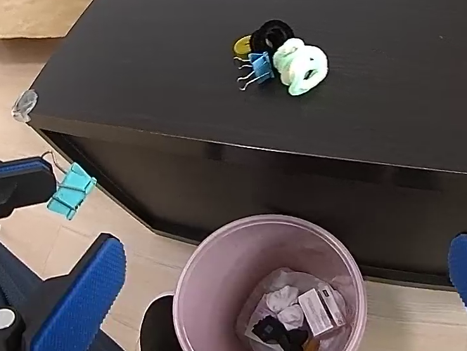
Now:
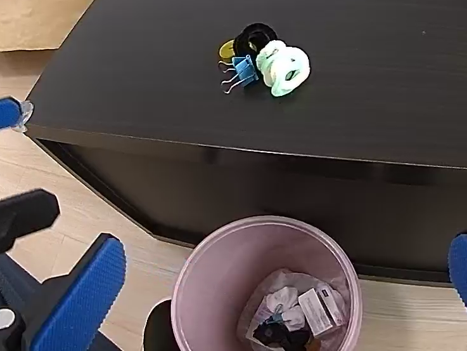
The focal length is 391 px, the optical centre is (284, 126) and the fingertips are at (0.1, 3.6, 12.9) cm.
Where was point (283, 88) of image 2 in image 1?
[301, 87]
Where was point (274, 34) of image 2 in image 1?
[292, 32]
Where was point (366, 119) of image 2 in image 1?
[383, 121]
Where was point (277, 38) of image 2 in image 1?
[295, 36]
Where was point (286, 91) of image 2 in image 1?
[303, 90]
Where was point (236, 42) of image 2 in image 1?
[253, 38]
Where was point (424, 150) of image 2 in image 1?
[438, 155]
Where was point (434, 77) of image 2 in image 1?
[450, 82]
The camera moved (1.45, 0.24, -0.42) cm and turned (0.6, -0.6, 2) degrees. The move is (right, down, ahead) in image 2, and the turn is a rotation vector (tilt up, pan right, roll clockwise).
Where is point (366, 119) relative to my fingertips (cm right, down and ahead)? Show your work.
In image 1: (383, 121)
Lens distortion: small
With the camera's turn undone = (383, 121) rotated by (-0.6, 0.6, -2) degrees = (387, 122)
Shift in x = 387 − 366 = 21 px
Pixels from centre = 387 − 284 = 103 px
Depth = (focal length × move right − pixels from centre × move ahead) / shift = (391 × 1.45 − 103 × (-0.42)) / 21 = (566.95 − (-43.26)) / 21 = 610.21 / 21 = 29.1 cm
Right of the camera = (x − centre x) × depth / focal length = (366 − 284) × 29.1 / 391 = 6.1 cm
Down from the camera = (y − centre y) × depth / focal length = (119 − 126) × 29.1 / 391 = -0.5 cm
Offset = (right, down, depth) − fingertips = (6.1, -0.5, 29.1) − (0.1, 3.6, 12.9) = (6.0, -4.1, 16.2) cm
Would the fingertips close on that exact spot? no
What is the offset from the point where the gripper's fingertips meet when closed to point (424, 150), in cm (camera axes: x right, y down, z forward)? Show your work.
In image 1: (438, 155)
Lens distortion: too large to triangulate
Estimated depth ≈ 25.6 cm
Right of the camera ≈ 9.7 cm
Down from the camera ≈ 1.6 cm
Offset = (right, down, depth) − fingertips = (9.7, 1.6, 25.6) − (0.1, 3.6, 12.9) = (9.6, -2.0, 12.7) cm
Would the fingertips close on that exact spot? no
